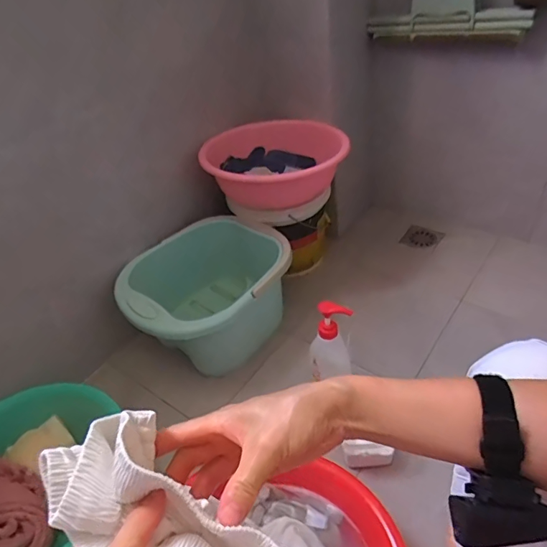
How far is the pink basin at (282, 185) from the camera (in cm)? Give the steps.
Edge pixels: (197, 154), (348, 154)
Physical size ~ 37.9 cm
Apparent size = 348 - 197 = 151 px
Focal length ~ 450 px
Distance = focal length * physical size / apparent size = 450 * 37.9 / 151 = 112.9 cm
